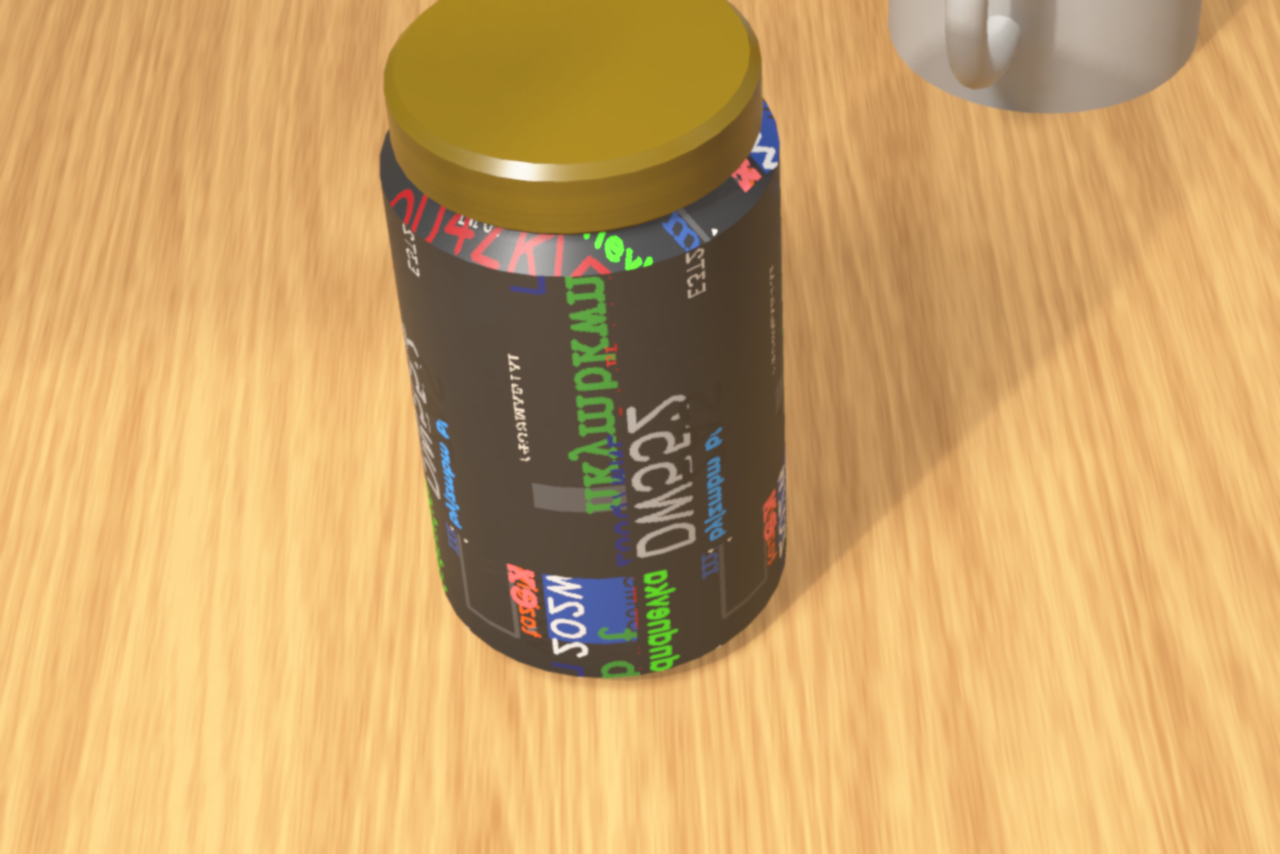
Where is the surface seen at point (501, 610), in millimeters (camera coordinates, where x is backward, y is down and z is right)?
(-503, 36, -27)

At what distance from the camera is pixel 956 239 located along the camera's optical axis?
611mm

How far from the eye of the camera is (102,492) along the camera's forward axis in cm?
56.2

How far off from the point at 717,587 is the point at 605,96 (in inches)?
4.24

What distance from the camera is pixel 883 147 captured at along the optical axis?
638mm

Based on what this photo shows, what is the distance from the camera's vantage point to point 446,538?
50.6 centimetres

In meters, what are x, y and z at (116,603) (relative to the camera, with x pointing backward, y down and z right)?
(-0.537, 0.037, -0.109)

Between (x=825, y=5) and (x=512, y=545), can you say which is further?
(x=825, y=5)

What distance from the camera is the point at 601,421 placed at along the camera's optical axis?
1.511 feet

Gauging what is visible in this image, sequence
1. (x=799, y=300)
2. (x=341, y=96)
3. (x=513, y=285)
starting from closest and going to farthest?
1. (x=513, y=285)
2. (x=799, y=300)
3. (x=341, y=96)

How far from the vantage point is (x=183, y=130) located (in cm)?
65.9

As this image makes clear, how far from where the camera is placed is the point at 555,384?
45.5cm

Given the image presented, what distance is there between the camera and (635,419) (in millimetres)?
461

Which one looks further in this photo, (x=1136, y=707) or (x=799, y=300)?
(x=799, y=300)

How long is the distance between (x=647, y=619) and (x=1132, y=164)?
0.668ft

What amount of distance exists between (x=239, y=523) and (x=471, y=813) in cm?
9.7

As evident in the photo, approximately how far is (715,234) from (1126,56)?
0.23 m
